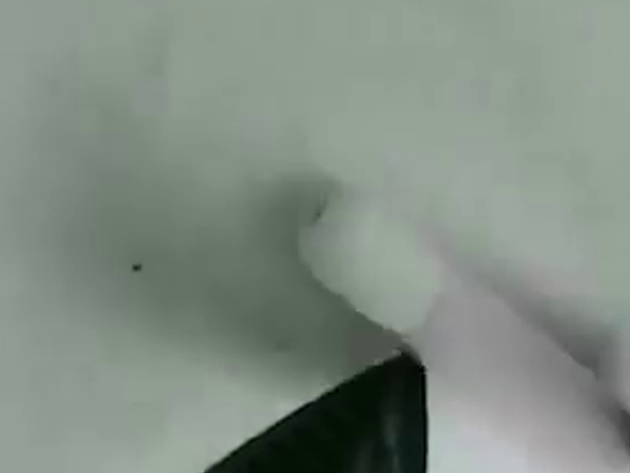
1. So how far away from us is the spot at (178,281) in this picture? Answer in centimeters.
About 12.7 cm.
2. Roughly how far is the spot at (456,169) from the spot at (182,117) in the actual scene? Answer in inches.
About 1.3 in.
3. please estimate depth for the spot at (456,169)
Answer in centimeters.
About 12.7 cm.
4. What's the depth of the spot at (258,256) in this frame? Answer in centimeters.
About 12.8 cm.
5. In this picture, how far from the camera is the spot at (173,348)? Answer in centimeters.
About 13.0 cm.
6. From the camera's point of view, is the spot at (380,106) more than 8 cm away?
Yes.
